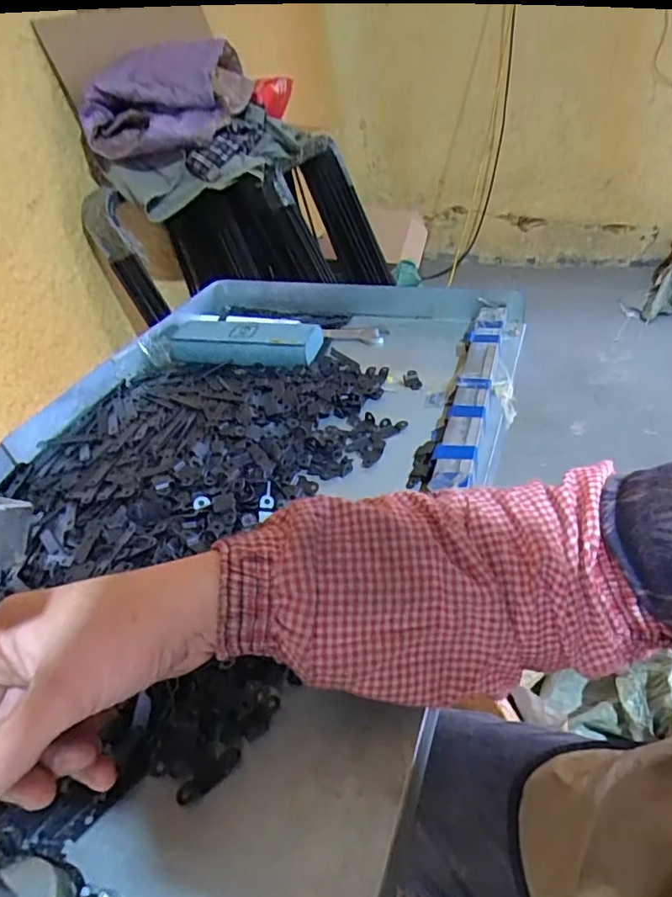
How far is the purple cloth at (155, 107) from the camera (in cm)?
124.3
